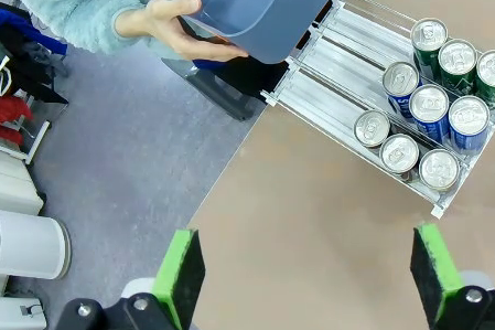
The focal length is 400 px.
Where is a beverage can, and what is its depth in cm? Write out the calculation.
Location: (429, 107)
Edge pixels: (411, 112), (446, 114)
Span in pixels = √((446 - 411)² + (114 - 112)²) = 35 px
True span ≈ 4.6 cm
Depth = focal length × true span / span in pixels = 400 × 4.6 / 35 = 52.6 cm
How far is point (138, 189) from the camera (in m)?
1.929
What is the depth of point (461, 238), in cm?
55.5
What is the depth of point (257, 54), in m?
0.456
